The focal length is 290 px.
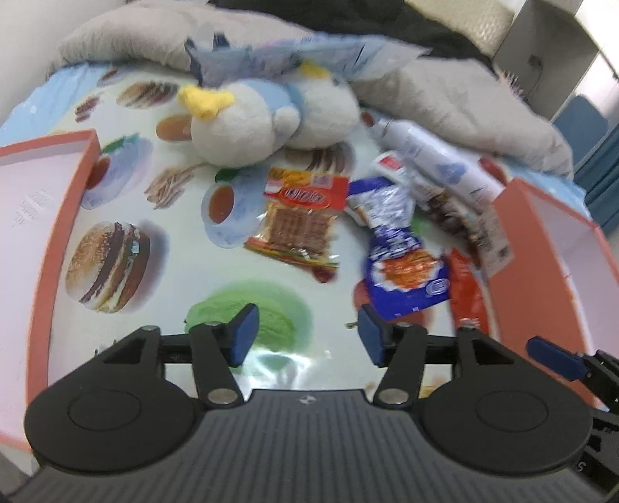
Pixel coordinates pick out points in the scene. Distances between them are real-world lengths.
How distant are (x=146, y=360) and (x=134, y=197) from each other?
0.26 m

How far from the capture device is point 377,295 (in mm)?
287

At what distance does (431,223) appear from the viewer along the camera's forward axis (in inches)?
14.65

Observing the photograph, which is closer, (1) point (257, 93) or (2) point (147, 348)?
(2) point (147, 348)

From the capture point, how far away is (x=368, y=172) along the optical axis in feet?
1.29

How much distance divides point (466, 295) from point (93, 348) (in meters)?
0.39

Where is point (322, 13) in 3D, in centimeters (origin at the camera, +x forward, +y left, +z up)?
(48.5, -2.9, 50.3)

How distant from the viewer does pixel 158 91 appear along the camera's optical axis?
0.39 metres

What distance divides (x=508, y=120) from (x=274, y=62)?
1.887 ft

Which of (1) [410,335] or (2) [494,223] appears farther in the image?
(2) [494,223]

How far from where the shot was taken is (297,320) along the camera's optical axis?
251mm

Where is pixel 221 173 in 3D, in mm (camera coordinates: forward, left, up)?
(322, 102, 81)

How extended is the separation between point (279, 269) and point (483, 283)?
27.8 centimetres

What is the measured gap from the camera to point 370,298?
0.28m

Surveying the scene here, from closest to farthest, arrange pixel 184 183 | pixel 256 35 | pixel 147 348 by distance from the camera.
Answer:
pixel 147 348 < pixel 184 183 < pixel 256 35

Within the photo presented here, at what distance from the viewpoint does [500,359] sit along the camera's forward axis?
0.07m

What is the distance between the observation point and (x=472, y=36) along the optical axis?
4.260 ft

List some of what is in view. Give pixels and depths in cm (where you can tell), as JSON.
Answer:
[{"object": "blue packet", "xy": [403, 266], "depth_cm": 30.4}, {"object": "white bottle", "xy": [436, 154], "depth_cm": 39.5}, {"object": "plush penguin", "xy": [252, 116], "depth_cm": 26.4}, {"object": "clear red-topped packet", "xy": [298, 219]}, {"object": "red packet", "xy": [465, 294], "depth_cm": 30.4}]
